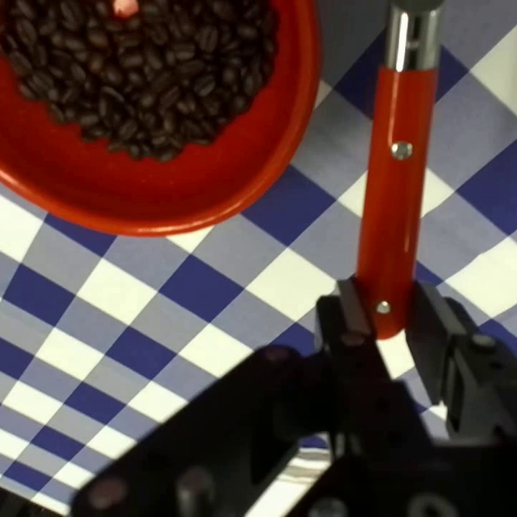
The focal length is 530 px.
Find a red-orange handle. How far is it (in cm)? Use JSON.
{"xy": [406, 88], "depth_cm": 13.7}
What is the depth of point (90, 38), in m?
0.236
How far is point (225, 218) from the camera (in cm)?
23.1
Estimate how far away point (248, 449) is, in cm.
9.9
